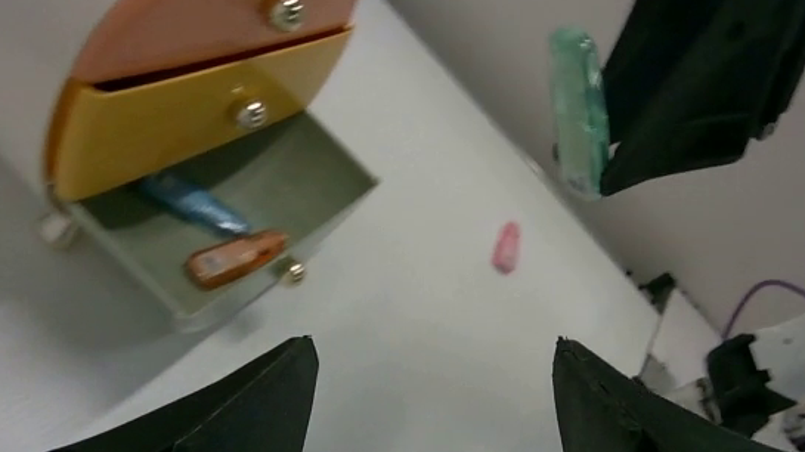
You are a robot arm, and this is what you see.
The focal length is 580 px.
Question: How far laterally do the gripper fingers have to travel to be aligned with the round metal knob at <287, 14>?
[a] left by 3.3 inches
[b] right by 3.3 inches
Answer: a

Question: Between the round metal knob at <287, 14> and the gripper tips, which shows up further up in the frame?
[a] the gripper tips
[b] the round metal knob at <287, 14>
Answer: b

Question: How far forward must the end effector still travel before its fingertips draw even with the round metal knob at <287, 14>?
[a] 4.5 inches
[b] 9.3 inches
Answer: b

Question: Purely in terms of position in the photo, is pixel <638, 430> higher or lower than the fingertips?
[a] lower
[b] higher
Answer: a

